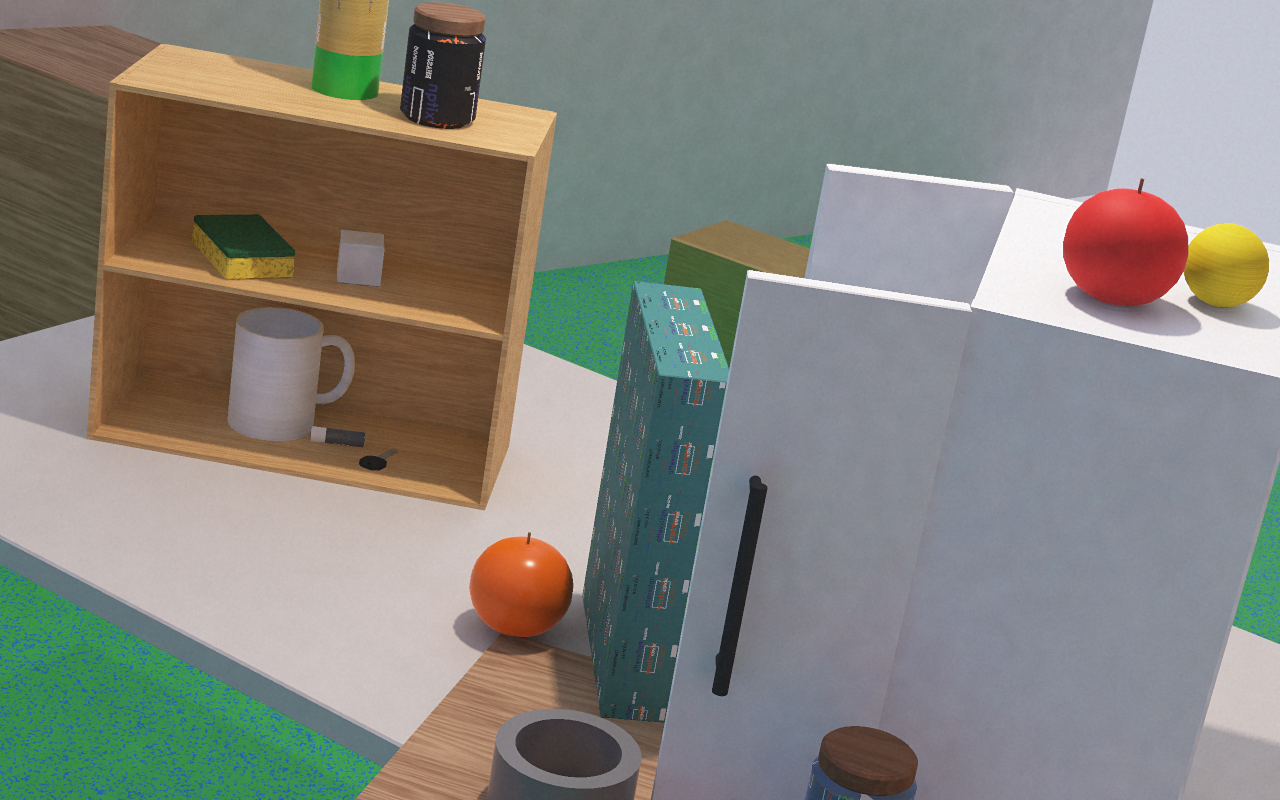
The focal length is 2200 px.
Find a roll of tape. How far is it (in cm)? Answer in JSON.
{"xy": [563, 755], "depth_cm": 159.4}
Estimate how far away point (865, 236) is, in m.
1.696
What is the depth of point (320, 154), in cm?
204.6
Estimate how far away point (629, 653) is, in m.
1.666
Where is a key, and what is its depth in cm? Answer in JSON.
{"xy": [376, 460], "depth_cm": 203.9}
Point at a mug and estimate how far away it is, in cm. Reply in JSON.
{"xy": [280, 373], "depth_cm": 202.7}
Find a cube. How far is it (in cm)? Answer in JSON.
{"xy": [360, 258], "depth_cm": 198.3}
